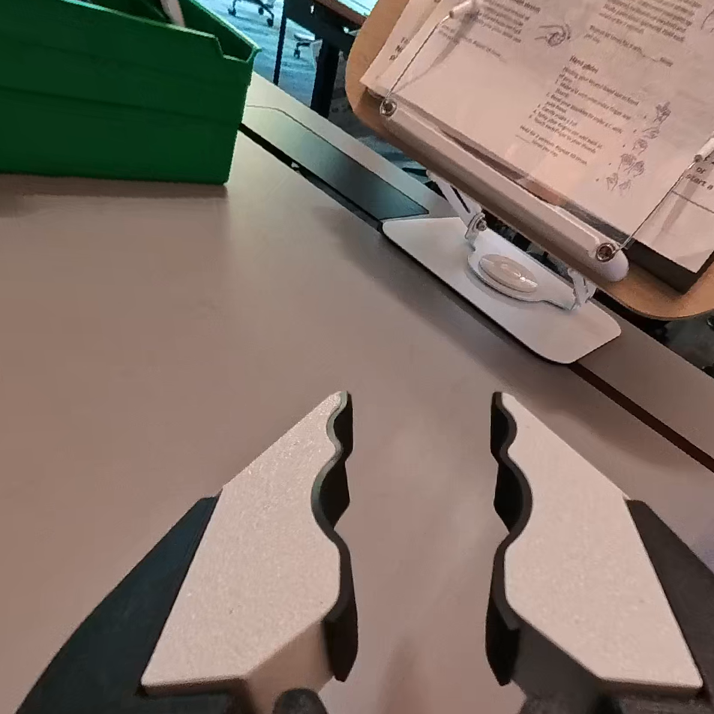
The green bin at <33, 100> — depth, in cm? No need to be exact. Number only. 35
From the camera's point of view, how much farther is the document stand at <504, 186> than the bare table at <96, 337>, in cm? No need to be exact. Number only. 6
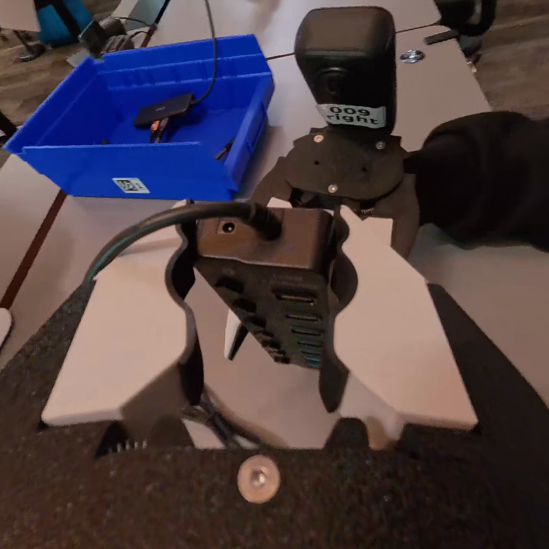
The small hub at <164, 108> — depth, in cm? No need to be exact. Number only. 50
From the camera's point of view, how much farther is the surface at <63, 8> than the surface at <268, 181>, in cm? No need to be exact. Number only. 225
